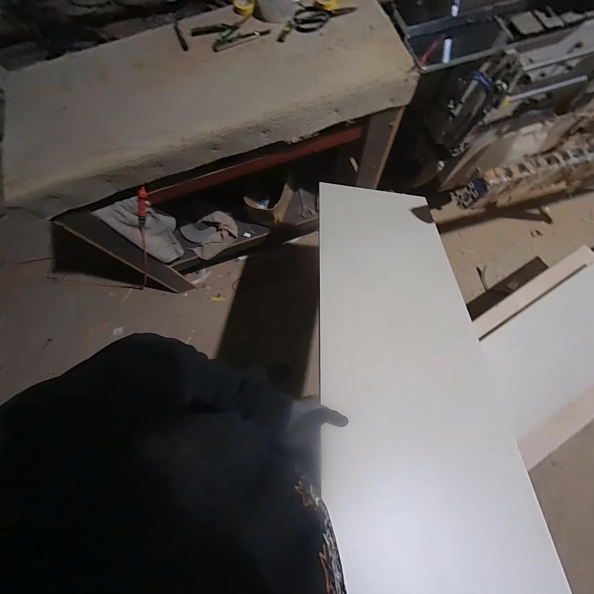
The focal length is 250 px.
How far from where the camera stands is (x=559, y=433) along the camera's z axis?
1101mm

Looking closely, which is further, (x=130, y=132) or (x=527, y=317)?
(x=527, y=317)

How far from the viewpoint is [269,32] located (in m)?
0.769

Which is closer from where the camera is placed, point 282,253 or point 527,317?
point 527,317

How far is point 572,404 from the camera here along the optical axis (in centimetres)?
108.5

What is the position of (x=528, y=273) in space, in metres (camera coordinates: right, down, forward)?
(1.381, -0.137, 1.516)

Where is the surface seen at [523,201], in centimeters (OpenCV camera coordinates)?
(140.8, -59.5, 157.7)

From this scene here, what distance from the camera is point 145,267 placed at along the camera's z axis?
3.736 ft

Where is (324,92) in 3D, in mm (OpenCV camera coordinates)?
(78, -566, 705)

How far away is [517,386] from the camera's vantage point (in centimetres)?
113.4

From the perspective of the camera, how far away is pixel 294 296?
170.9 cm

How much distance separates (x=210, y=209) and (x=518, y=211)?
184.0 centimetres

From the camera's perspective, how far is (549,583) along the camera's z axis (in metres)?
0.408

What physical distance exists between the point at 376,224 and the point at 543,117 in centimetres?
88.7

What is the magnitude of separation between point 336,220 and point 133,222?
2.361ft

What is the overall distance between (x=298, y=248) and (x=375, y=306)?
1036 millimetres

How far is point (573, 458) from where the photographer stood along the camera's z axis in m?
1.364

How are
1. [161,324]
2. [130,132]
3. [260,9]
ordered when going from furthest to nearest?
1. [161,324]
2. [260,9]
3. [130,132]

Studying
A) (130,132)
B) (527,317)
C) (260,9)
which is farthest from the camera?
(527,317)

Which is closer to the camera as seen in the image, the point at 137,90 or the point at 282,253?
the point at 137,90

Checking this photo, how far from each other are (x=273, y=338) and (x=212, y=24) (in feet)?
4.631

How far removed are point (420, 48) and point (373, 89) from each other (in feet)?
2.208

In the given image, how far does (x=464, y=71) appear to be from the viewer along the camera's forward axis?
795mm
